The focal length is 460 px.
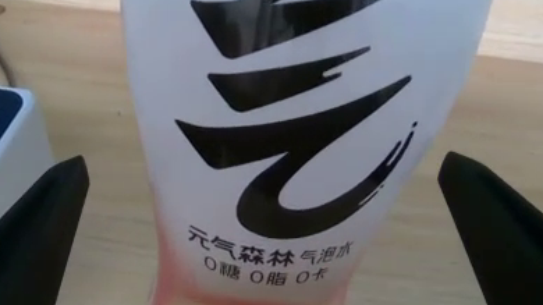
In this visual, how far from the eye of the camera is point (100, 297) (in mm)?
197

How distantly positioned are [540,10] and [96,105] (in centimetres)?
40.2

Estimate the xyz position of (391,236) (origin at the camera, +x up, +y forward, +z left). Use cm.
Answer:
(-4.6, 25.4, -6.6)

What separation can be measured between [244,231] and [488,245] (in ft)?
0.186

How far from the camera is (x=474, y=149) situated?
0.336 metres

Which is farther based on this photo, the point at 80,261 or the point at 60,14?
the point at 60,14

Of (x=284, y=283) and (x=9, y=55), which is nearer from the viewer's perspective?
(x=284, y=283)

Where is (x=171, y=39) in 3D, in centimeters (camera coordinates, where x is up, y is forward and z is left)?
(1.6, 6.7, 1.5)

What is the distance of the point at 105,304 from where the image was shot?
194 millimetres

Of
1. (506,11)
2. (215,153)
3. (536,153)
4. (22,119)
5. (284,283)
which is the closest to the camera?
(215,153)

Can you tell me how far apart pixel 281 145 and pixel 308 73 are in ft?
0.041

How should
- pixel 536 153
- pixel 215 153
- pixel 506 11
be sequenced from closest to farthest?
pixel 215 153, pixel 536 153, pixel 506 11

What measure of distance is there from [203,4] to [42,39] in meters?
0.404

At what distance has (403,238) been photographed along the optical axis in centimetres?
25.3

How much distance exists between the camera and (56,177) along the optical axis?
0.099 m

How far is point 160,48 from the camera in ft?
0.228

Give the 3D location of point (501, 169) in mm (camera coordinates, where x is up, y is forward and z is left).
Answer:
(-12, 321, -154)

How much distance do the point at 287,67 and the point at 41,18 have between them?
1.499ft

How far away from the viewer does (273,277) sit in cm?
9.3

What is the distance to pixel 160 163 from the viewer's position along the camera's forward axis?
83mm

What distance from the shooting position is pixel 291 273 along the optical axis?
0.306ft

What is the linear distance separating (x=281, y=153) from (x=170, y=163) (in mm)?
21

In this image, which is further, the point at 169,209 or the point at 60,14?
the point at 60,14
